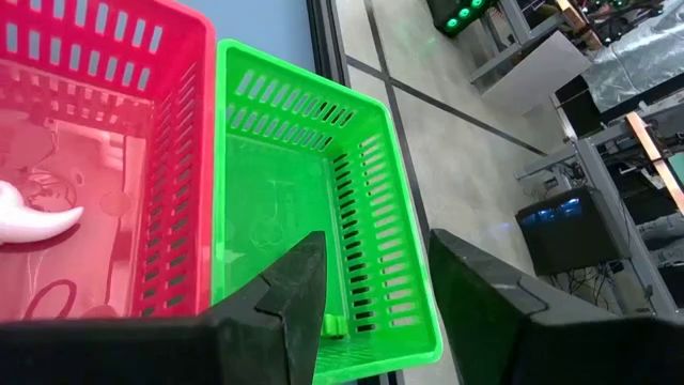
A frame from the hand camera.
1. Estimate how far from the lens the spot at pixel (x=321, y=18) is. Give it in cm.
31.1 cm
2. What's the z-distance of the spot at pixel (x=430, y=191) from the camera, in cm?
187.2 cm
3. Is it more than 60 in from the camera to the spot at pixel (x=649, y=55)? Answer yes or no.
yes
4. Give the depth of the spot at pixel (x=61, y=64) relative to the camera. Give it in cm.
15.9 cm
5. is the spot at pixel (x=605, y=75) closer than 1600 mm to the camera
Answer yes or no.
no
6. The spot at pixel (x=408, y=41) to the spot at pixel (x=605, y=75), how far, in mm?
2511 mm
